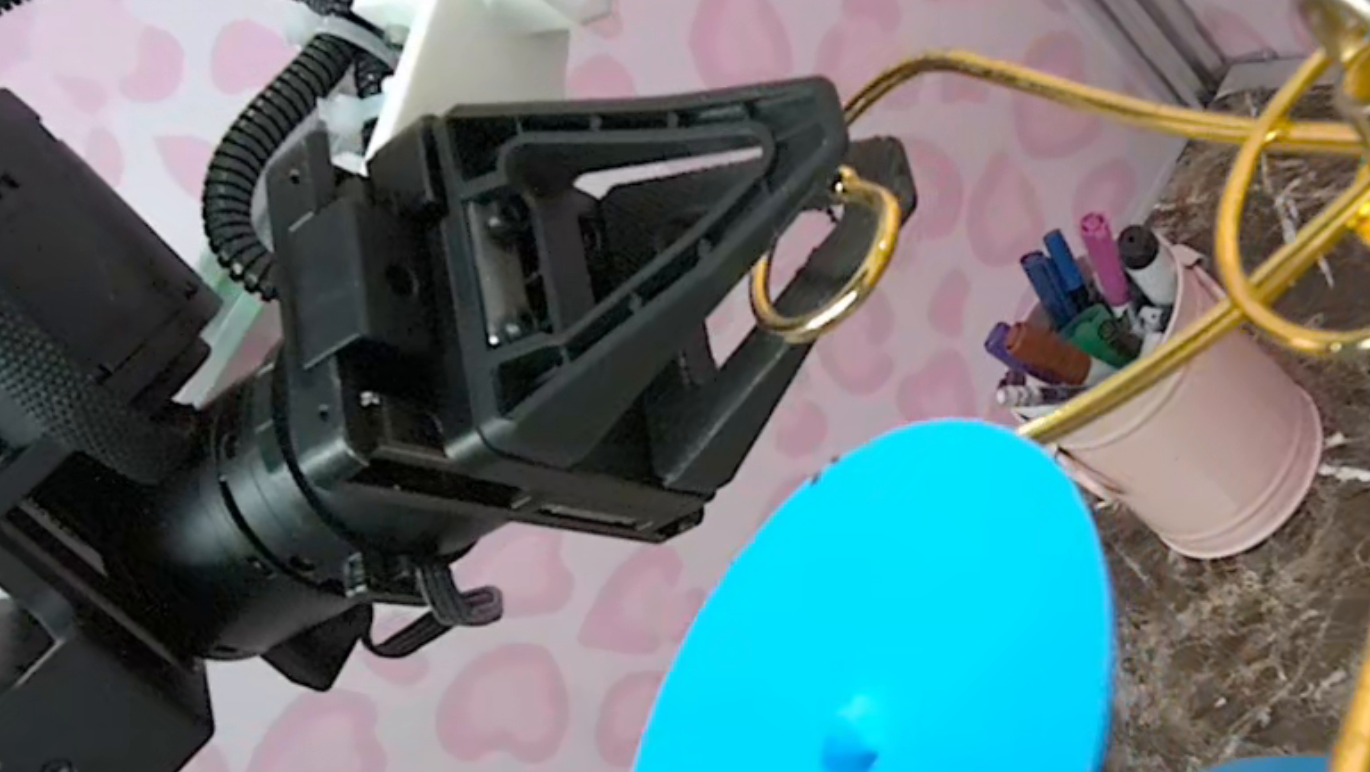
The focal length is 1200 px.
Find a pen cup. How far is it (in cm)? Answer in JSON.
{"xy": [1208, 453], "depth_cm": 51.2}
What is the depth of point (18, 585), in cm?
24.9
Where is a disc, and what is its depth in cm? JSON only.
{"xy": [875, 742], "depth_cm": 13.6}
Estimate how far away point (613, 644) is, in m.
0.69
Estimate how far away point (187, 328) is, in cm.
26.1
